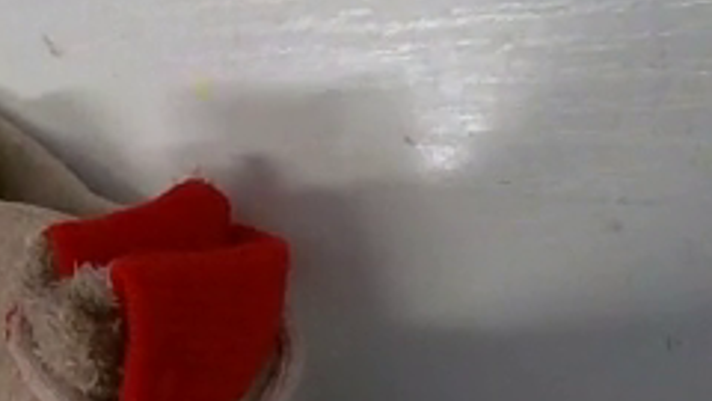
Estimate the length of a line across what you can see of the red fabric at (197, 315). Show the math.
Actual span ≈ 2.0 cm
Endpoints: (124, 348), (287, 275)
Span in the image = √((287 - 124)² + (348 - 275)²) = 179 px
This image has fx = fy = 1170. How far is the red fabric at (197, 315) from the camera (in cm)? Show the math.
Distance = focal length · actual span / span in the image = 1170 · 2.0 / 179 = 13.1 cm
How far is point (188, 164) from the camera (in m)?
0.147
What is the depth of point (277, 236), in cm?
14.4
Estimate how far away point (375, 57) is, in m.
0.125
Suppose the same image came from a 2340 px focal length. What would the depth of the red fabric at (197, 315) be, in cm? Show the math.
Distance = focal length · actual span / span in the image = 2340 · 2.0 / 179 = 26.1 cm
